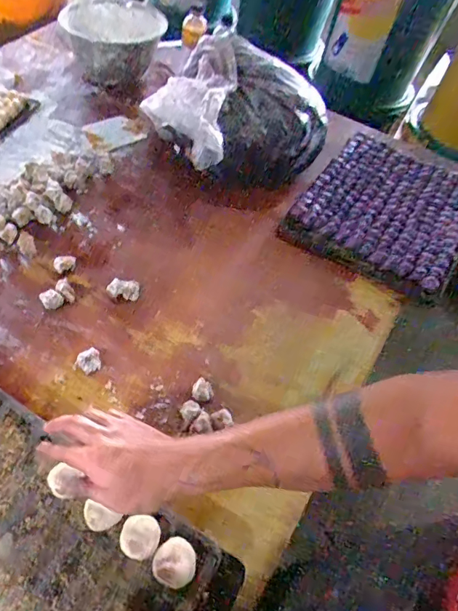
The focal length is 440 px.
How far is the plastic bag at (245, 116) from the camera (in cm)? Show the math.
Edges: (189, 53), (310, 165)
Physical span: about 33.9 cm
Span in the image = sqrt((310 - 189)^2 + (165 - 53)^2) = 165 px
Depth = focal length * physical span / span in the image = 440 * 33.9 / 165 = 90.4 cm
